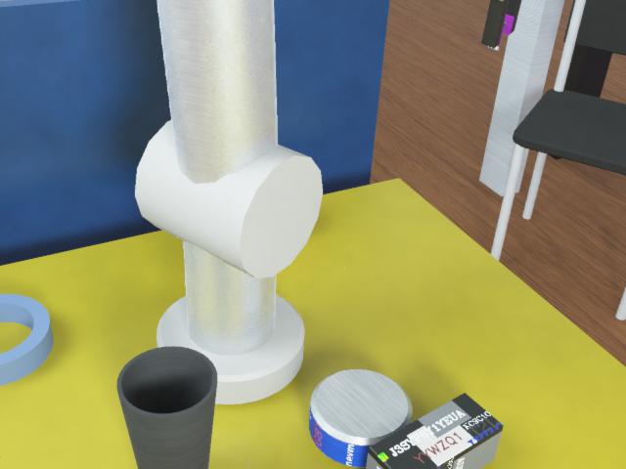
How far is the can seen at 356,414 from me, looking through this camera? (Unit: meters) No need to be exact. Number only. 0.61
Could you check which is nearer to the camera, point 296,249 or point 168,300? point 296,249
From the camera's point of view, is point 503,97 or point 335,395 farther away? point 503,97
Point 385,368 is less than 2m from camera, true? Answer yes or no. Yes
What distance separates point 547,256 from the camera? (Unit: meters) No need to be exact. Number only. 2.34
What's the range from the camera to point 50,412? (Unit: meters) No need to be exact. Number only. 0.64
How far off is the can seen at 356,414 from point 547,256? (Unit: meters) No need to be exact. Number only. 1.87
